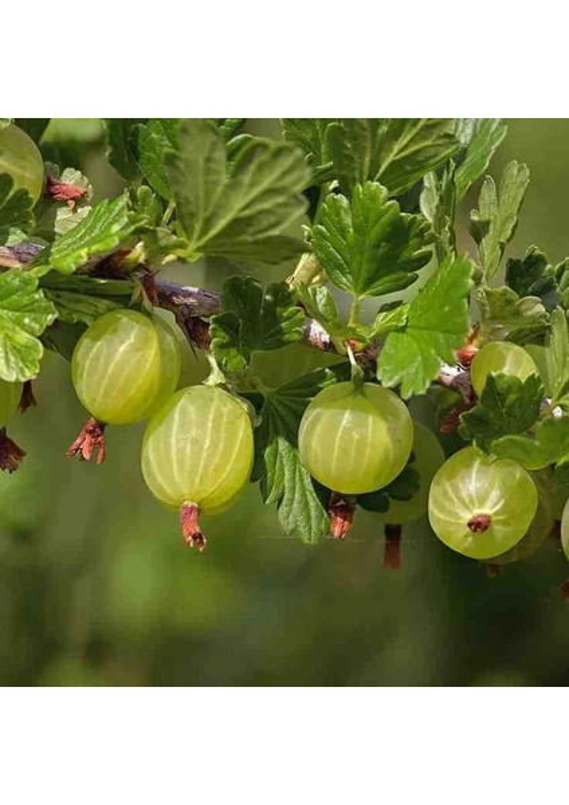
- width of the ripe gooseberry located at (197, 454)? Answer in a sentence.
- I'd say 1.7 cm.
- What is the distance between the camera and the dried flower remnant on fruit located at (192, 526)? Answer in a sentence.
- It's about 25.4 cm away.
- Camera-to-ripe gooseberry located at (197, 454) range? Tell me briefly.
- Depth: 25.1 cm.
- Roughly how long would you say the ripe gooseberry located at (197, 454) is? Answer in a sentence.
- I'd guess 2.5 cm.
